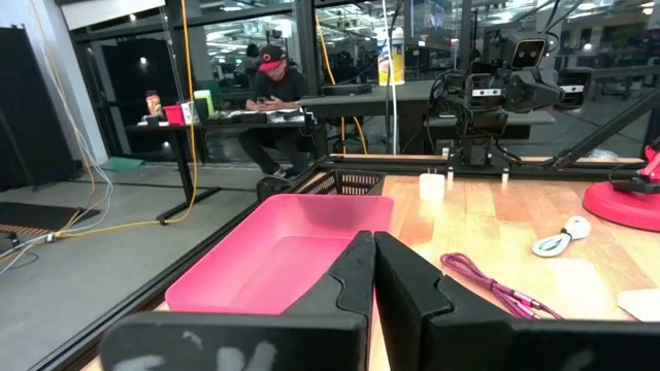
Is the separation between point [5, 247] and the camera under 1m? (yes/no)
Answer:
No.
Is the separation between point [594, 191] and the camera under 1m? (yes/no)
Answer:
Yes.
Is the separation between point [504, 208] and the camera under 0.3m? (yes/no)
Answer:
No.
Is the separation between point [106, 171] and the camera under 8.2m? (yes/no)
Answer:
Yes.
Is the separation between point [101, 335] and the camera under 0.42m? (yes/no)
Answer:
Yes.
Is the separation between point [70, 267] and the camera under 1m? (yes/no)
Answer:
No.
